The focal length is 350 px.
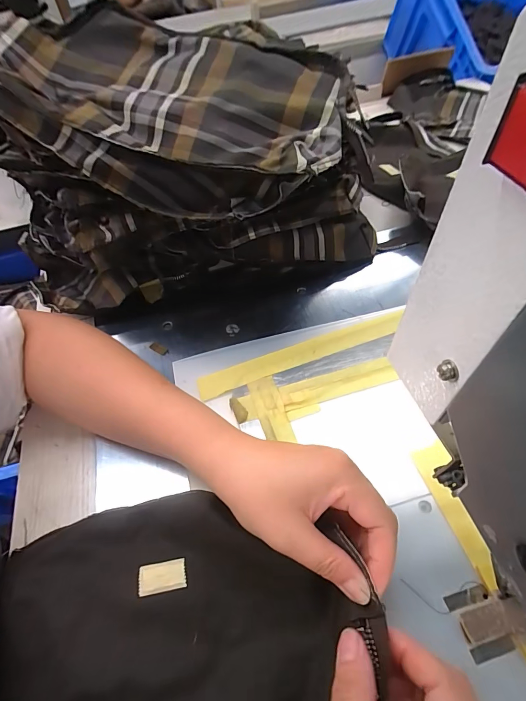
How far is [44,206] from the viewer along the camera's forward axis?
375mm

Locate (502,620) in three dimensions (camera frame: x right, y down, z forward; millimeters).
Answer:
(141, 160, 197)

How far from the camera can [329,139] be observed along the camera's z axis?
0.840ft

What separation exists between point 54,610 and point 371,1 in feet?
4.428

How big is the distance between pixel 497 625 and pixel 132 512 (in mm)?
242

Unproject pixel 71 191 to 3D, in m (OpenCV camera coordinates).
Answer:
(-0.176, -0.144, 0.332)

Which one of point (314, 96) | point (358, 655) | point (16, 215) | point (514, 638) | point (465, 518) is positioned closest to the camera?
point (358, 655)

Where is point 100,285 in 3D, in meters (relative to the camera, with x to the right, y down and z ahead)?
(-0.176, -0.069, 0.386)

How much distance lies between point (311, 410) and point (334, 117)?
21.9cm

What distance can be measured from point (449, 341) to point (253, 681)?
0.211m

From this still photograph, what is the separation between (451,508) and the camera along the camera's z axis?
24.1 centimetres

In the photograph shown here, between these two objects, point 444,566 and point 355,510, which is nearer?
point 355,510

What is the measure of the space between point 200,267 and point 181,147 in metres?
0.165

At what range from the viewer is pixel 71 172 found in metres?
0.316

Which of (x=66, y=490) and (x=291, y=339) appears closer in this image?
(x=66, y=490)

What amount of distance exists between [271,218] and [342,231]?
86 mm

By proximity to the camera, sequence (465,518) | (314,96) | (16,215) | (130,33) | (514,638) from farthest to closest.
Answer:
(16,215), (130,33), (314,96), (465,518), (514,638)

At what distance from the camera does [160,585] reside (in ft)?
0.716

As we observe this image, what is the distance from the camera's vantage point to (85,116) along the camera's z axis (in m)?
0.258

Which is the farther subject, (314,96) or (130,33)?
(130,33)

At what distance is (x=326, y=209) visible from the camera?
0.380m

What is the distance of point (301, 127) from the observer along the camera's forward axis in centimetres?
26.9

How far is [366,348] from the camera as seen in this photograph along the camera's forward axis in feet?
1.083
